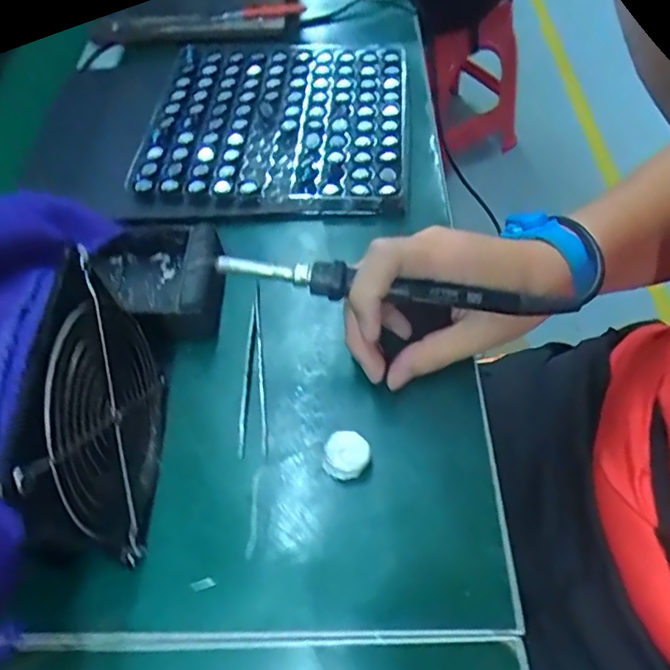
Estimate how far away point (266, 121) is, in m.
0.470
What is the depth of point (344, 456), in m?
0.312
